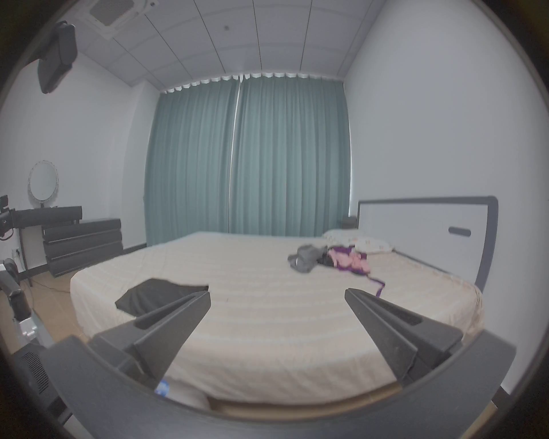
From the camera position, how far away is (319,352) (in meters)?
0.29

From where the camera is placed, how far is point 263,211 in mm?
2000

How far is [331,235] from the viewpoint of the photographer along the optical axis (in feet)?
4.95

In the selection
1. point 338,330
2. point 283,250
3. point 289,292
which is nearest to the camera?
point 338,330

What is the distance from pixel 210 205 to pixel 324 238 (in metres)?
1.57

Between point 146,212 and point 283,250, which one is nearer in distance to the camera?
point 283,250

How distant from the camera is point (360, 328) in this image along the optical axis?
339 mm

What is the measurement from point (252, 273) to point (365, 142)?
1.87 m

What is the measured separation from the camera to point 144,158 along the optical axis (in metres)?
1.92

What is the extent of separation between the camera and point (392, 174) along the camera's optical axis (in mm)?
1080

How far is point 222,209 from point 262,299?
1.69 meters

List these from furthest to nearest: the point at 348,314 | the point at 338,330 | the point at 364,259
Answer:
the point at 364,259
the point at 348,314
the point at 338,330

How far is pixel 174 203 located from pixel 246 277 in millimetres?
1987

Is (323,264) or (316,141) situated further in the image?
(316,141)

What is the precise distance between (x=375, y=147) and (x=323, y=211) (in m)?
1.04

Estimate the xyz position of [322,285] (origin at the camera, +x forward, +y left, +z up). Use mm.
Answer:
(625, -223, -297)

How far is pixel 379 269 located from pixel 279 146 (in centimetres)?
183.4

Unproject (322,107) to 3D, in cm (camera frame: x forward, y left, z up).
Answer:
(184.4, -73.2, 168.1)

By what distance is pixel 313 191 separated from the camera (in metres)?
1.96

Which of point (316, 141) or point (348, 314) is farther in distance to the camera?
point (316, 141)

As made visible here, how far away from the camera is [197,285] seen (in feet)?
1.78

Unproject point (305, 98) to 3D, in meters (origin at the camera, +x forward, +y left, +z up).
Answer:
(1.838, -0.483, 1.847)

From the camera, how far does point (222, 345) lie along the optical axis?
0.29 metres
